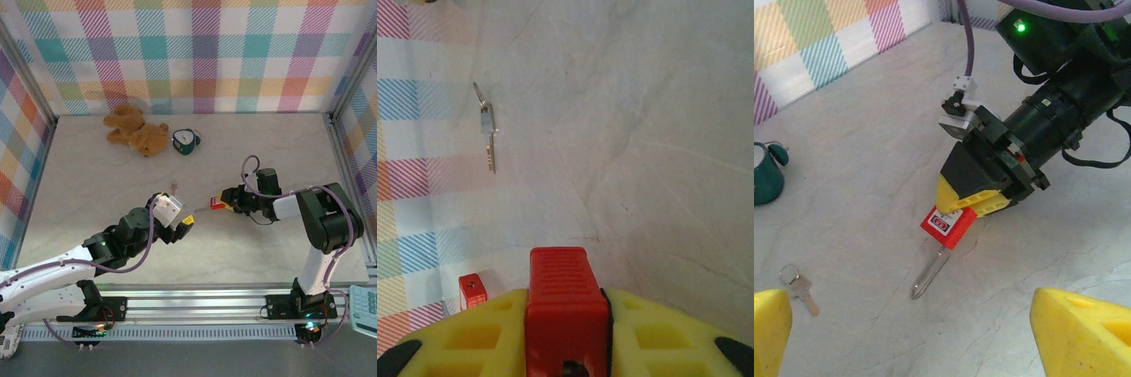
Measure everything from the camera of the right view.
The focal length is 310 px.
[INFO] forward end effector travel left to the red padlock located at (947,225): 18.9 cm
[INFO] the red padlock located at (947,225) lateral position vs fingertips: right: 3.9 cm
